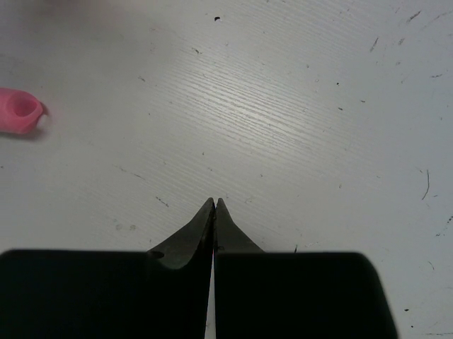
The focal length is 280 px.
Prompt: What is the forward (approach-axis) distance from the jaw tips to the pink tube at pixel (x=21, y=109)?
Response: 0.130m

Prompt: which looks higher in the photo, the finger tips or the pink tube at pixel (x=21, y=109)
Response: The pink tube at pixel (x=21, y=109)

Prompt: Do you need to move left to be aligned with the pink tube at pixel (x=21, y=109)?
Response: Yes

